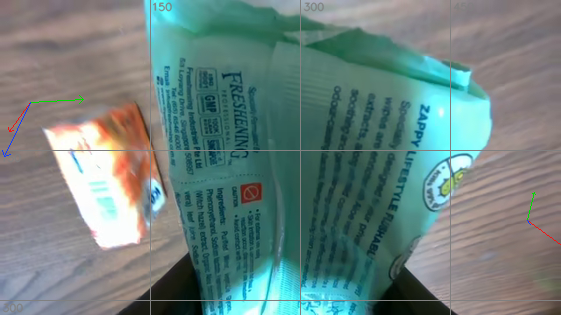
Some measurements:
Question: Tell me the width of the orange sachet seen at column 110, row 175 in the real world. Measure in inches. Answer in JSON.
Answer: {"result_in": 2.2}

